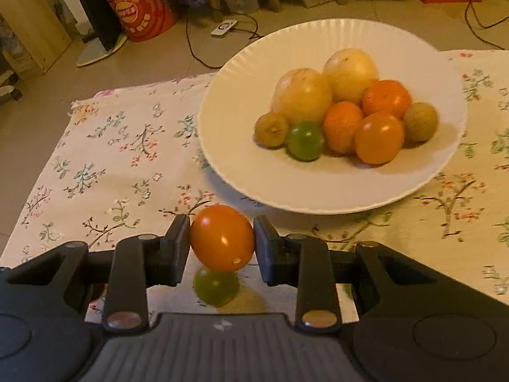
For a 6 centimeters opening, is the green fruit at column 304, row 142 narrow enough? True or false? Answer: true
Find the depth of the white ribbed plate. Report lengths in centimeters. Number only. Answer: 20.3
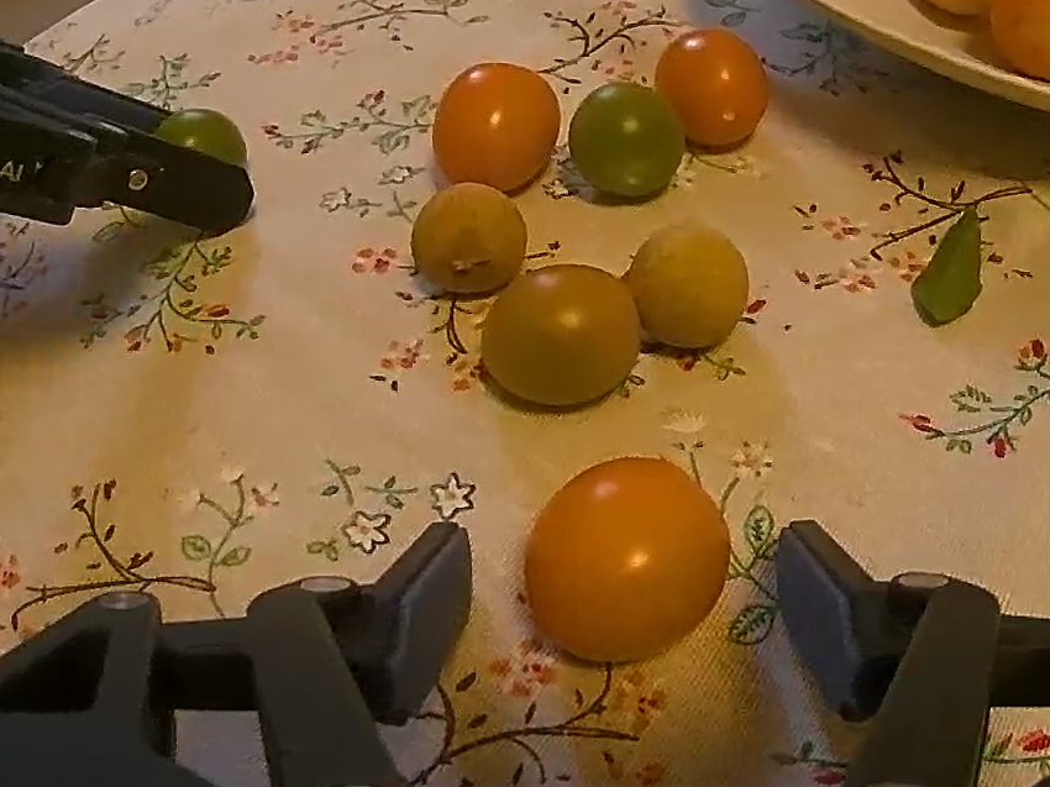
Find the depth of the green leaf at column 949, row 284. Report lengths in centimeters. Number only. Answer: 20.9
